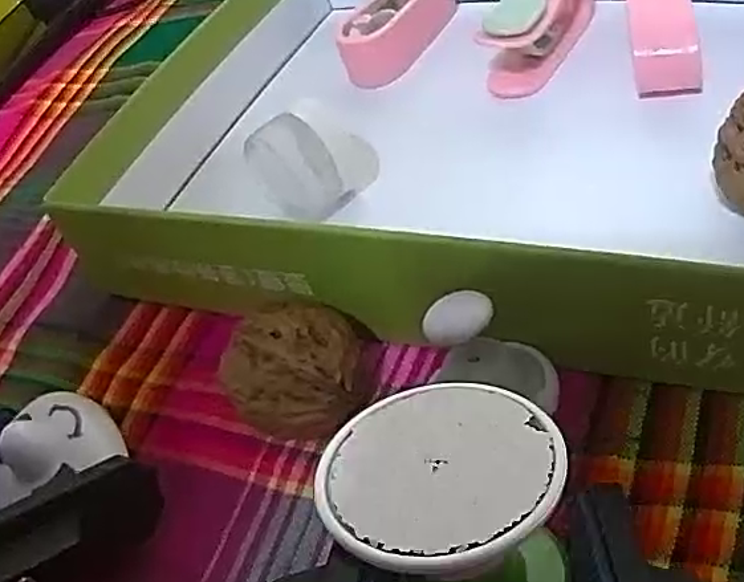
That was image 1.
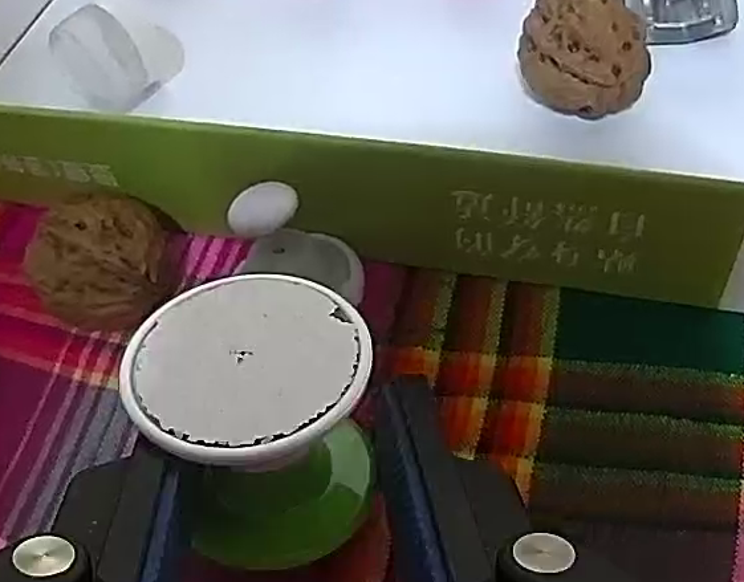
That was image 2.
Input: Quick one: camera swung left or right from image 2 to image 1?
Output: left
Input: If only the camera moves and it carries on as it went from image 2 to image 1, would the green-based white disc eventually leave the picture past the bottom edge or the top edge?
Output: the bottom edge
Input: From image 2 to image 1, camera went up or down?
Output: up
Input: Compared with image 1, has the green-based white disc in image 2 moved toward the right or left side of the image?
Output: left
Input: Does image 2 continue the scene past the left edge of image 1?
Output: no
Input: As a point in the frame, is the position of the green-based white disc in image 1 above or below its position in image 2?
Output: below
